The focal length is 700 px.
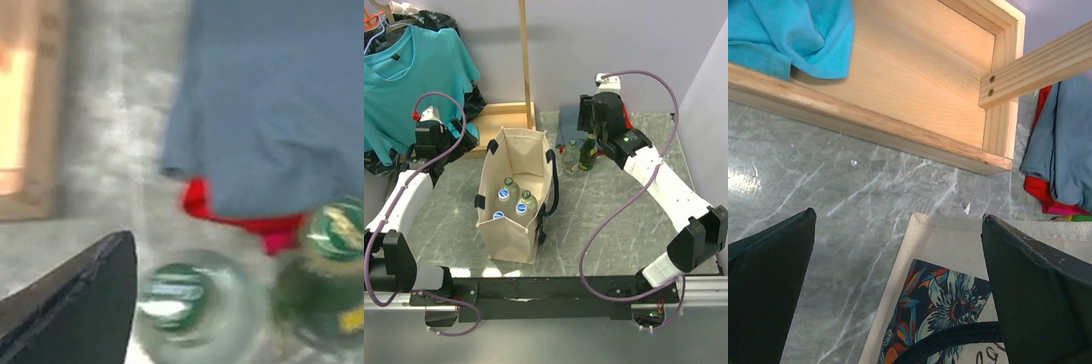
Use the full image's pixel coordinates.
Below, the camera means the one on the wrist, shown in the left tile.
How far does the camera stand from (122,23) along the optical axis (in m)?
0.516

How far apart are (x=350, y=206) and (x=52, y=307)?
0.170 m

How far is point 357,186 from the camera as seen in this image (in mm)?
394

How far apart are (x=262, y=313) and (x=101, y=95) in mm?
232

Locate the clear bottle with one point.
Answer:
(198, 314)

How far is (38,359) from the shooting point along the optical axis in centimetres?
9.7

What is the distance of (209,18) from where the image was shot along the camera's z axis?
451 millimetres

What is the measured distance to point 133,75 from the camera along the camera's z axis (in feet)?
1.645

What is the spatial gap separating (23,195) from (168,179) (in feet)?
0.303

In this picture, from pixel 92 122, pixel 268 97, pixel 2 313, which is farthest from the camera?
pixel 92 122

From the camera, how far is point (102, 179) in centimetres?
48.2

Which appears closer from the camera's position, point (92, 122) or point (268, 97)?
point (268, 97)

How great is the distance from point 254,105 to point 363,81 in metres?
0.067

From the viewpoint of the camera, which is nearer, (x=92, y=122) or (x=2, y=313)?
(x=2, y=313)

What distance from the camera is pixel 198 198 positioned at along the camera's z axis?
17.63 inches

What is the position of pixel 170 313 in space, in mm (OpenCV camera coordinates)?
(-4, 50, 272)

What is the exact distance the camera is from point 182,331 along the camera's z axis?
27.3 centimetres

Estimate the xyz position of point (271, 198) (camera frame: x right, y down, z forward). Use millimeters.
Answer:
(53, 10, 407)
